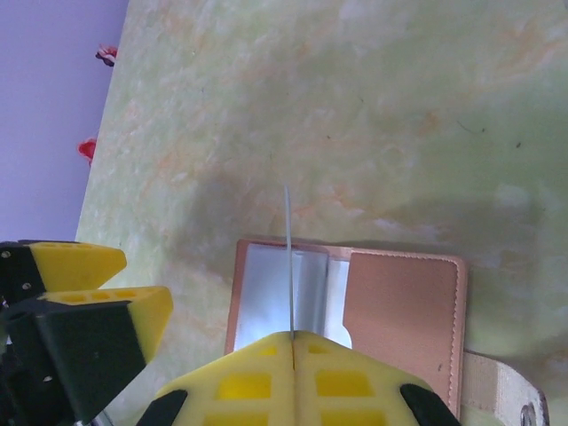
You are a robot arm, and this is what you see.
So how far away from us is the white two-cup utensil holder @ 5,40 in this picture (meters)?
I don't see any white two-cup utensil holder in this image.
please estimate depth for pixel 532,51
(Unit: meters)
0.151 m
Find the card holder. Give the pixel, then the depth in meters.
400,302, 0.173 m
